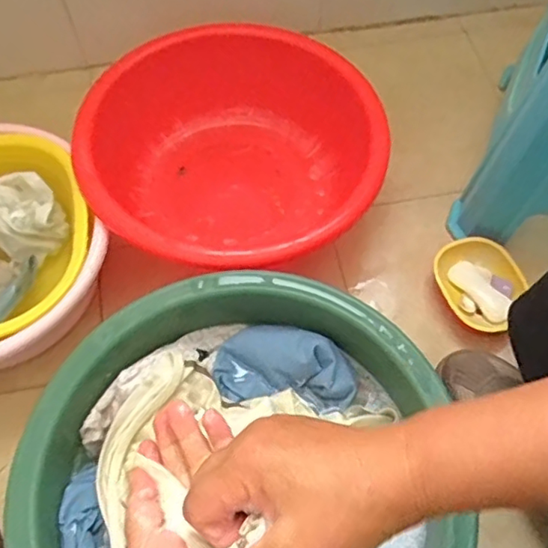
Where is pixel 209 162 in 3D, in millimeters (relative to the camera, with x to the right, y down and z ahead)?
(-92, -161, 823)

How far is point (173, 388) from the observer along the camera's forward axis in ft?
1.721

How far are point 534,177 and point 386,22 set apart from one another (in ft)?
1.582

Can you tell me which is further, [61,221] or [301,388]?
[61,221]

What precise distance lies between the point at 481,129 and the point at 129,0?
1.858 ft

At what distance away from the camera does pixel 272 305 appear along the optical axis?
0.573 meters

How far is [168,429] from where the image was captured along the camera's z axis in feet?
1.264

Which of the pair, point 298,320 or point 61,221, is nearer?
point 298,320

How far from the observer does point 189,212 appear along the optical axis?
2.533ft

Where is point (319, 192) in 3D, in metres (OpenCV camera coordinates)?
(0.062, -0.113, 0.785)

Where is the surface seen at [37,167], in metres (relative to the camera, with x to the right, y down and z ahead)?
(-0.284, -0.128, 0.688)

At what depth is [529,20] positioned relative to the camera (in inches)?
38.76

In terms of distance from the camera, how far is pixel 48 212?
0.652m

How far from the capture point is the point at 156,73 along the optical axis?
2.583 feet

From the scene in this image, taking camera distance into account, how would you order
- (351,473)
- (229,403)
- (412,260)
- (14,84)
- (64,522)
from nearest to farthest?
(351,473), (64,522), (229,403), (412,260), (14,84)

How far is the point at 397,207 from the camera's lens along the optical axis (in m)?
0.771

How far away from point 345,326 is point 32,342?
31.3 centimetres

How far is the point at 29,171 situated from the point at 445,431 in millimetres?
591

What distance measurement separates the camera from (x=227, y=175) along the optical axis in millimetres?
809

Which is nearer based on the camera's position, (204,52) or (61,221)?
(61,221)

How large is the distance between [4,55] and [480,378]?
827 millimetres

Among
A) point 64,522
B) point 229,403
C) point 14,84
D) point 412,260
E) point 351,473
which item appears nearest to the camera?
point 351,473

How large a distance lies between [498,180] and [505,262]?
0.333 feet
